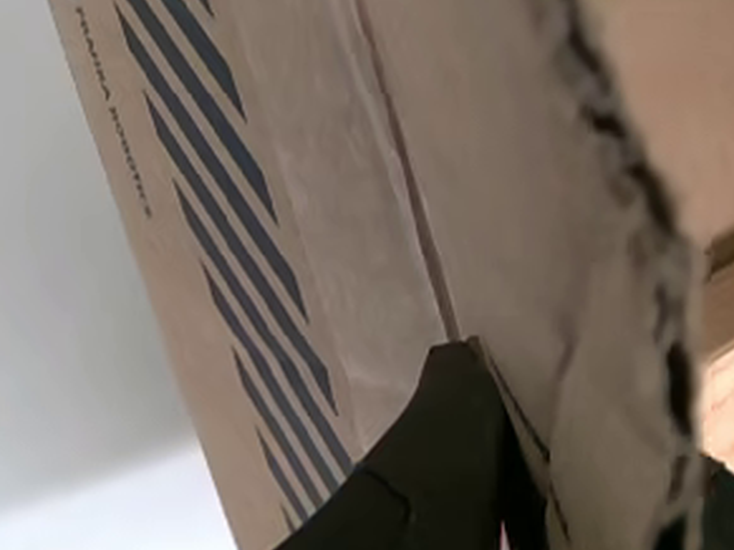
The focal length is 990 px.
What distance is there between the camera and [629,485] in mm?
72

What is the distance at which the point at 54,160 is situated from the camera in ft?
0.714

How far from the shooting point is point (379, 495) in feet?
0.235

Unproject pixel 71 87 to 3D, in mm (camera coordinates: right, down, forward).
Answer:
(-63, -40, 216)

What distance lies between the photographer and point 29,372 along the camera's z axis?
0.725 ft

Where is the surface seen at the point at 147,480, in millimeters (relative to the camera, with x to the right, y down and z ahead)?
(-51, 48, 241)

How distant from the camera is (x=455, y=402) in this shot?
0.090 metres

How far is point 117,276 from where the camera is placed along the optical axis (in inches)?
9.03

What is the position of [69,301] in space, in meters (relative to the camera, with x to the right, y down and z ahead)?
(-0.065, 0.006, 0.224)

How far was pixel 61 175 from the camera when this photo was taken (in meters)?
0.219

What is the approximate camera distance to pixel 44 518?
22.8 centimetres

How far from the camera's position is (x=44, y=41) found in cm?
21.2
